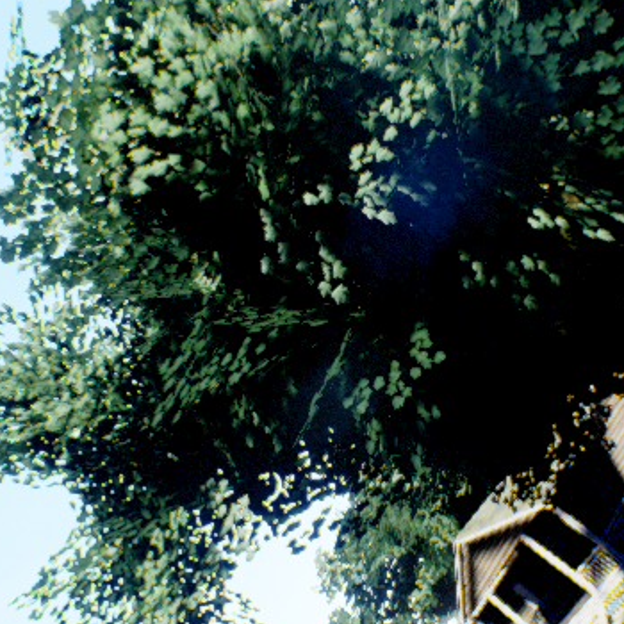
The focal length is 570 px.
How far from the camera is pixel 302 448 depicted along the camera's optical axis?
9.23 metres

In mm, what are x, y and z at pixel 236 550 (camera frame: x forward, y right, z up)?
(6490, -801, -2644)

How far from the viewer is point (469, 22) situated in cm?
671

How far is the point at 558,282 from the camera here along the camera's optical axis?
14.6 ft

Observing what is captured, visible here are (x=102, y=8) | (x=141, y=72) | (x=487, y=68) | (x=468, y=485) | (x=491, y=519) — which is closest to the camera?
(x=141, y=72)

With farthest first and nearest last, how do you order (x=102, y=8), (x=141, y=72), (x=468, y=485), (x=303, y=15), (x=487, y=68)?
1. (x=468, y=485)
2. (x=487, y=68)
3. (x=303, y=15)
4. (x=102, y=8)
5. (x=141, y=72)

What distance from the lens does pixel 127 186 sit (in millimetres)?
5936

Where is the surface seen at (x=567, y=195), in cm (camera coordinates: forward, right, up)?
(633, 299, 136)

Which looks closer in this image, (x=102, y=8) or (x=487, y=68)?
(x=102, y=8)

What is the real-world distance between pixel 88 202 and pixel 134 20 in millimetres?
3121

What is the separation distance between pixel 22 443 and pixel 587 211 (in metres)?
6.82

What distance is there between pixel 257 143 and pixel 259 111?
449mm

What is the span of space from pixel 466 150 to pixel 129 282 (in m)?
4.25

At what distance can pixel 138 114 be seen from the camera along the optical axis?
4.44 meters

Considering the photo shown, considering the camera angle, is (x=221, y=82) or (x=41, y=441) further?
(x=41, y=441)

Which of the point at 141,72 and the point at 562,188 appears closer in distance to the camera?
the point at 141,72

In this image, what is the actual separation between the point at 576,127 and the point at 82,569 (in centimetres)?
904

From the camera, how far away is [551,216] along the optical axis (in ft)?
15.6

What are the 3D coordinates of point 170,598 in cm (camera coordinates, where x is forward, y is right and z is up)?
(663, -154, -320)

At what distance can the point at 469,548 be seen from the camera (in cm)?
2591

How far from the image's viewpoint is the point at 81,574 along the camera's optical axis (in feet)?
29.4

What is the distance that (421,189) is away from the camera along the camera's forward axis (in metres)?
4.67

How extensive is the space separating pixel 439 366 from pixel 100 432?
499 cm
